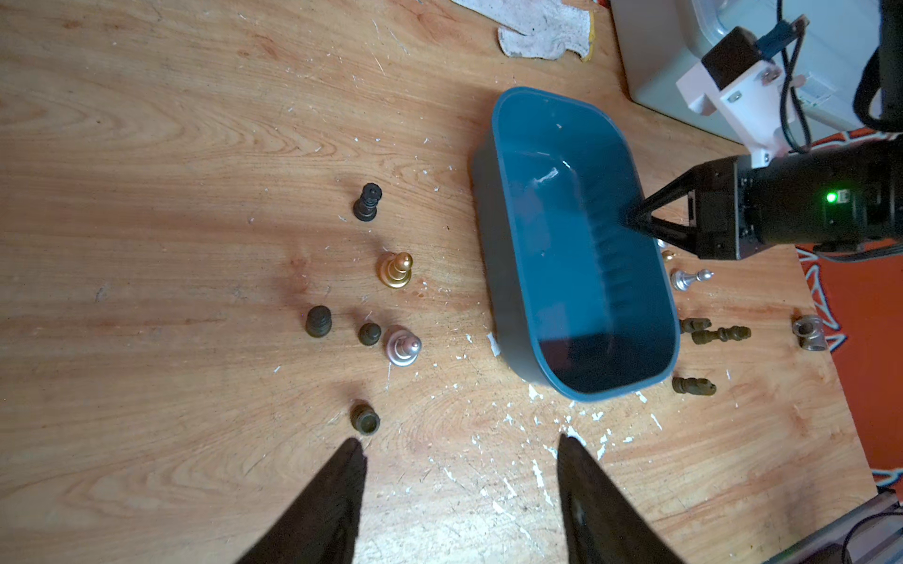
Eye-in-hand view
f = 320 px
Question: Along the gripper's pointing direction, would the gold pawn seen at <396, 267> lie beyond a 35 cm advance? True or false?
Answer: False.

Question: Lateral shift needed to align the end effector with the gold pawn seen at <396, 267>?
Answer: 1.8 in left.

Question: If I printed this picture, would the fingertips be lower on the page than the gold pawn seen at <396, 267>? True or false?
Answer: True.

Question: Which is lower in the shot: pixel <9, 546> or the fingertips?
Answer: Pixel <9, 546>.

